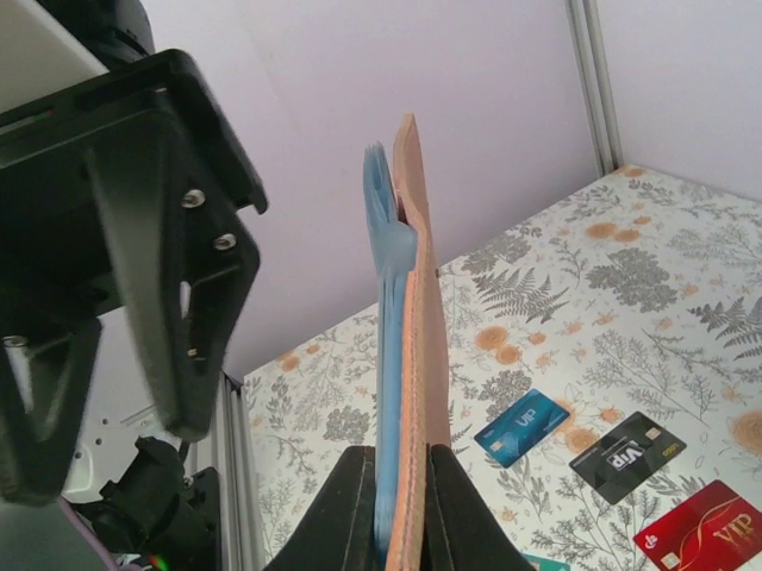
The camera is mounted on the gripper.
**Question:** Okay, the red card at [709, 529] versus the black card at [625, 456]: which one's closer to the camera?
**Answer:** the red card

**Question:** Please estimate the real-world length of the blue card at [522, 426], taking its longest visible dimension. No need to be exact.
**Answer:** 3 inches

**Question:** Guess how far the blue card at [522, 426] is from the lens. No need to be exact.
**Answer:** 20 inches

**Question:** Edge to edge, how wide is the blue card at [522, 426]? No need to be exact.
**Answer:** 2 inches

